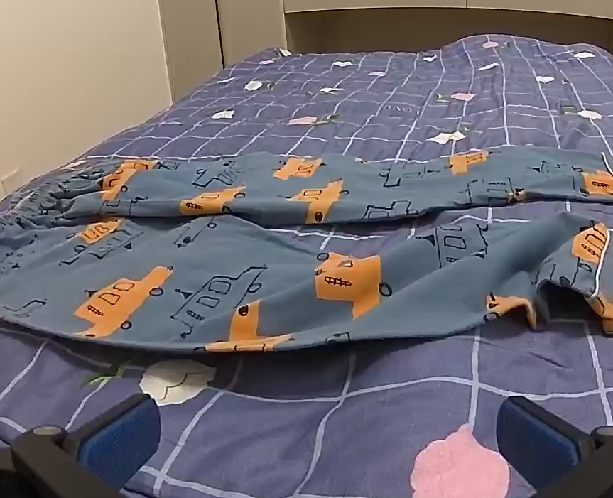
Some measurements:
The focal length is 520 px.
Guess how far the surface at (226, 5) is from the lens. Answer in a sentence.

That's 1.92 meters.

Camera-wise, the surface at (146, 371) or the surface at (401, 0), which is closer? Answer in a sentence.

The surface at (146, 371) is closest.

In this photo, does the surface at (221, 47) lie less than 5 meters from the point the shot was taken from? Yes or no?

Yes.

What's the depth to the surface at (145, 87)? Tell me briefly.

Maybe 1.98 meters.

